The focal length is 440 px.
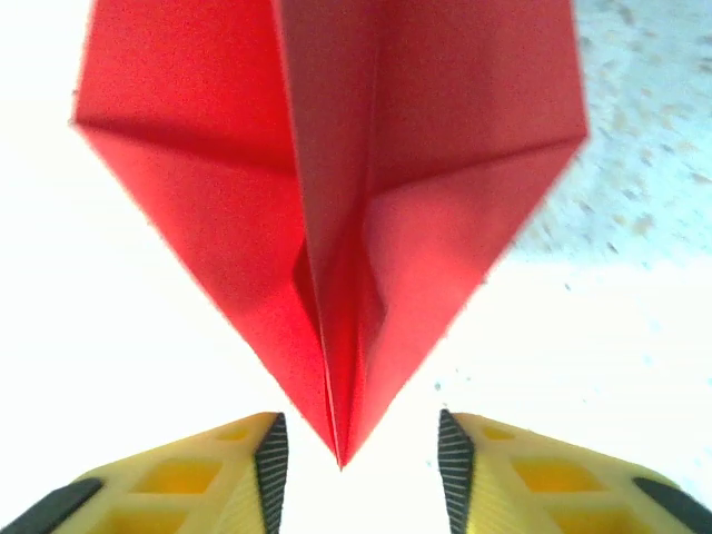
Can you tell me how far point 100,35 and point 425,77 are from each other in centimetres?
6.4

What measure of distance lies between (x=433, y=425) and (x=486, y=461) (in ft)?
0.255

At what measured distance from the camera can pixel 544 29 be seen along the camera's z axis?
9.6cm

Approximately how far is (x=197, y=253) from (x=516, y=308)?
0.088 metres

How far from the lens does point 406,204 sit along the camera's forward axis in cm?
10.6

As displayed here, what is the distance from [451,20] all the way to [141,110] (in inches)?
2.63

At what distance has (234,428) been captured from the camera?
8.1 cm

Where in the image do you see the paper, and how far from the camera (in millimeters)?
(335, 167), 86 millimeters

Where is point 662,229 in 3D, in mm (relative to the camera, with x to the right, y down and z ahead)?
(81, -11, 114)

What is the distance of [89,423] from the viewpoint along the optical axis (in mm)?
153

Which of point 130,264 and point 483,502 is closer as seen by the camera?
point 483,502

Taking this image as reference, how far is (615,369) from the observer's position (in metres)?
0.130

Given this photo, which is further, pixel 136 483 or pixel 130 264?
pixel 130 264

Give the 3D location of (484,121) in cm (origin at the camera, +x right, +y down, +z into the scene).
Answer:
(2.9, -3.5, 10.1)

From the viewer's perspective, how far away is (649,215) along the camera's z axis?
0.113 meters

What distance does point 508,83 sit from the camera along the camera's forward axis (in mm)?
98

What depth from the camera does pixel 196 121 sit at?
0.089 metres

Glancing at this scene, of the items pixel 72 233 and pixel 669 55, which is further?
pixel 72 233
